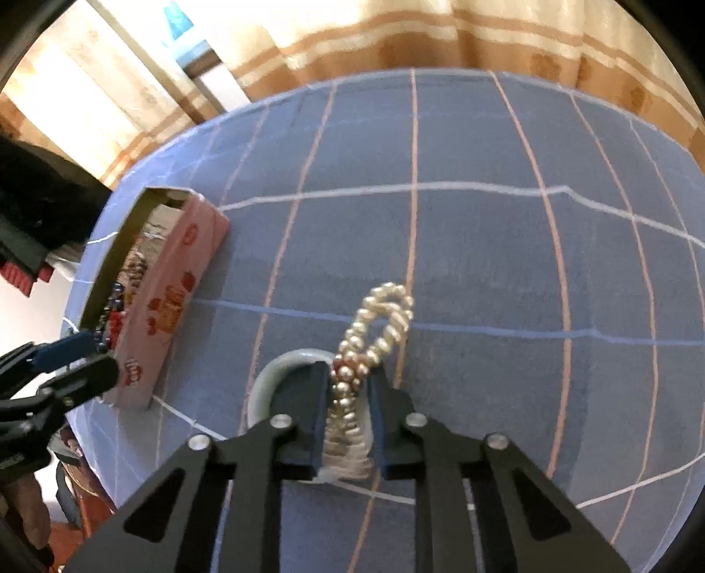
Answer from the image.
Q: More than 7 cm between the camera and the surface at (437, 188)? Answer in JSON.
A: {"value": true}
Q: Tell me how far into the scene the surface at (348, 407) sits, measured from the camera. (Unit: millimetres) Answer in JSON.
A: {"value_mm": 105}
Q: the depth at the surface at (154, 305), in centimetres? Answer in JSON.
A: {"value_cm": 17.2}
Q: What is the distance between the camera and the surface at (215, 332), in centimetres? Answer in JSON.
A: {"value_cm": 17.9}
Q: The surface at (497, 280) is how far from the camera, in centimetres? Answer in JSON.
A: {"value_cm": 12.8}
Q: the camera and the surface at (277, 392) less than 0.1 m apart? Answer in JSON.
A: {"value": false}
